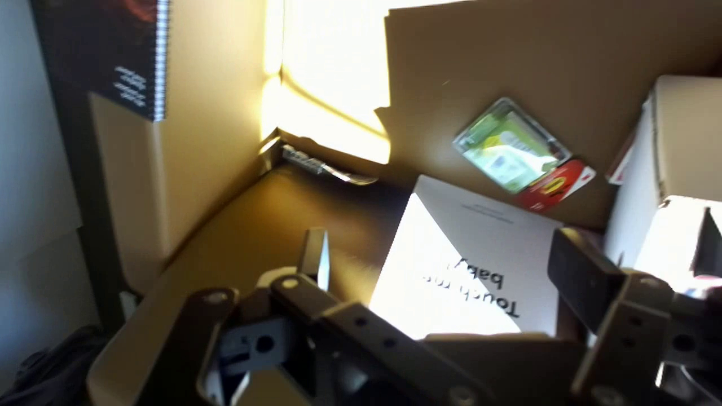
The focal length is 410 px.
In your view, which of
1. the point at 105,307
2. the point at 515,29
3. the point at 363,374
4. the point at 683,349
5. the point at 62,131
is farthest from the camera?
the point at 105,307

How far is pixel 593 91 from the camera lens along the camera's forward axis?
52.5 centimetres

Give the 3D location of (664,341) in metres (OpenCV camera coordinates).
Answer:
(0.063, 0.029, 0.087)

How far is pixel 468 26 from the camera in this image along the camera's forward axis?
0.540m

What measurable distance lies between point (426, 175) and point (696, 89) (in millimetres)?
350

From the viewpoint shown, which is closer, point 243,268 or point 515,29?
point 515,29

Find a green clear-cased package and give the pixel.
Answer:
(510, 146)

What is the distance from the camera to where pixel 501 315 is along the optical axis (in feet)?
1.724

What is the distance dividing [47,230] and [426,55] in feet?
6.348

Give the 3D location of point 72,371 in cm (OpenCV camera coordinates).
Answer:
(-83.8, 48.2, 119.4)

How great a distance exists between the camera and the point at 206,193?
642 millimetres

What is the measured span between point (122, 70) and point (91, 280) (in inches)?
83.86

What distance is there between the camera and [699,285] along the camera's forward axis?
1.151ft

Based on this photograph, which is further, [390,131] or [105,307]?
[105,307]

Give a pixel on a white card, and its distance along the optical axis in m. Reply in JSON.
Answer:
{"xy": [485, 237], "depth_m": 0.600}

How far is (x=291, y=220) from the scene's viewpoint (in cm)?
67.7

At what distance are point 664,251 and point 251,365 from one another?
0.378m

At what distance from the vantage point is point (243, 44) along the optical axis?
614 millimetres

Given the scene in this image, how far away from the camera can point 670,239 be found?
0.351m
